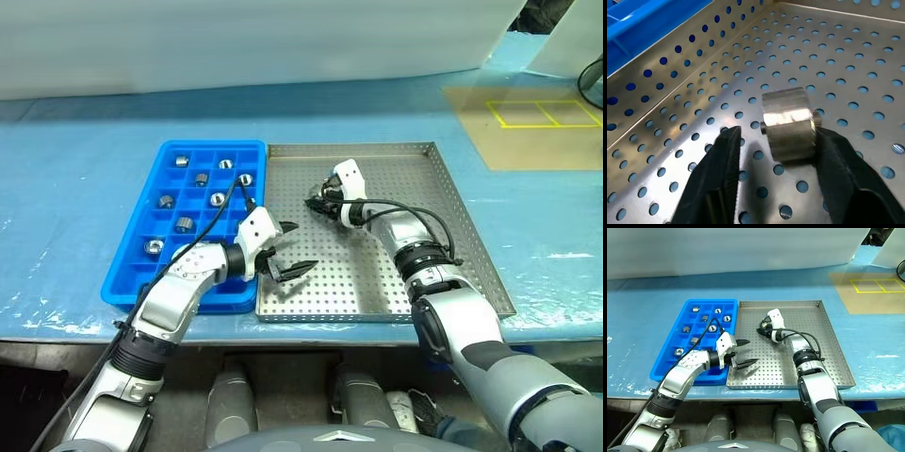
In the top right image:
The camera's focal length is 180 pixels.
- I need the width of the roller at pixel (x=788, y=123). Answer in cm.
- 2.8 centimeters, roughly.
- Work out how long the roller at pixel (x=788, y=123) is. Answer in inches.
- About 1.6 inches, I think.
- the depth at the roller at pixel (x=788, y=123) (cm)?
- Approximately 8.9 centimeters.
